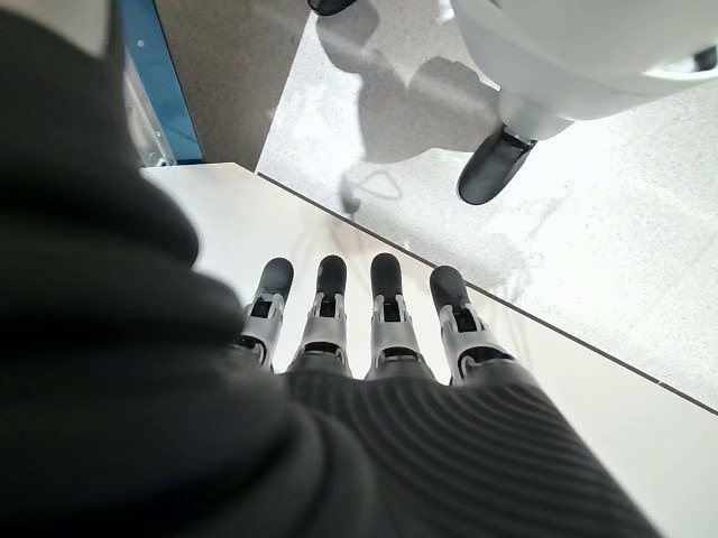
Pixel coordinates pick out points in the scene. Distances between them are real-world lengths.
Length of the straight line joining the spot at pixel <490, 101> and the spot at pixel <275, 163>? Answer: approximately 0.367 meters
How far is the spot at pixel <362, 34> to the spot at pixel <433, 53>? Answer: approximately 0.113 meters
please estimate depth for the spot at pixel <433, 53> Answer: approximately 0.497 meters
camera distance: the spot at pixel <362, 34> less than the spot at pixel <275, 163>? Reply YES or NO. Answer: YES
